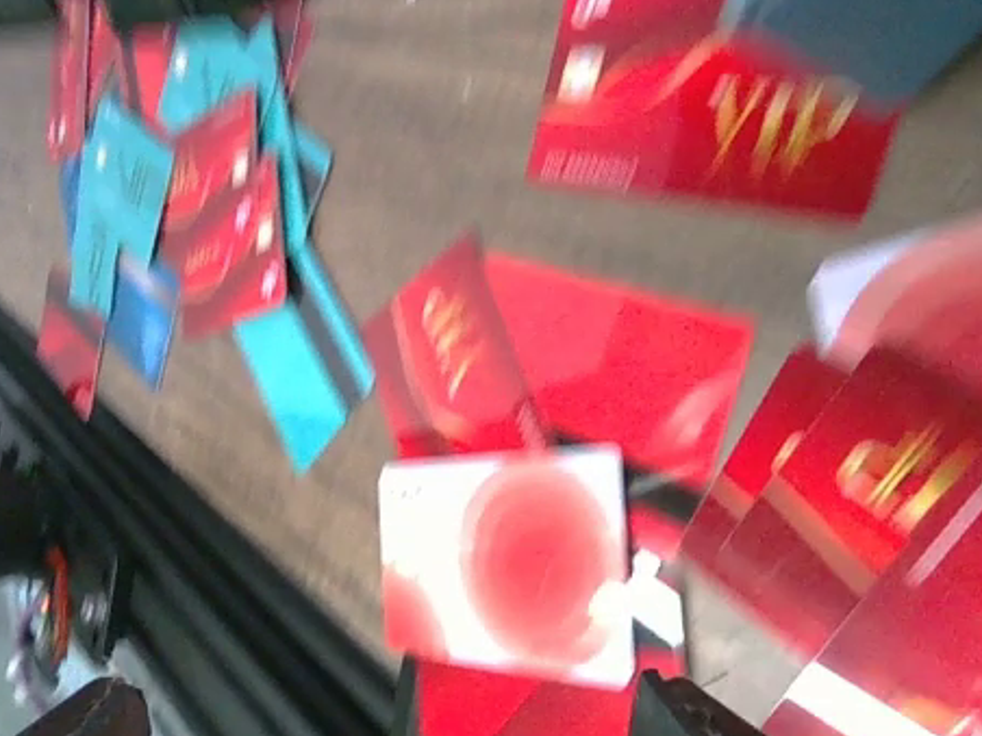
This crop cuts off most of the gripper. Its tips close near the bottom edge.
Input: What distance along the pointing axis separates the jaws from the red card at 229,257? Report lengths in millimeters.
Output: 250
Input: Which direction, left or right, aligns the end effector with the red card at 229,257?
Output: left
